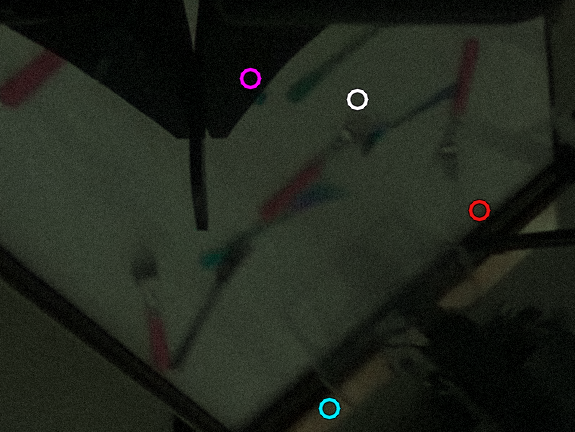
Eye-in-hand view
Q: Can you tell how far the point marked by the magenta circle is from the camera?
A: 0.072 metres.
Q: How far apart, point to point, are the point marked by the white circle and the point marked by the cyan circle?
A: 0.552 metres.
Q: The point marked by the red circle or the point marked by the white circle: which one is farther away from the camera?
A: The point marked by the red circle.
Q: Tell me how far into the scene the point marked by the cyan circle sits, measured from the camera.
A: 0.839 metres.
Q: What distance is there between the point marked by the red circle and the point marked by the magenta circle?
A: 0.806 metres.
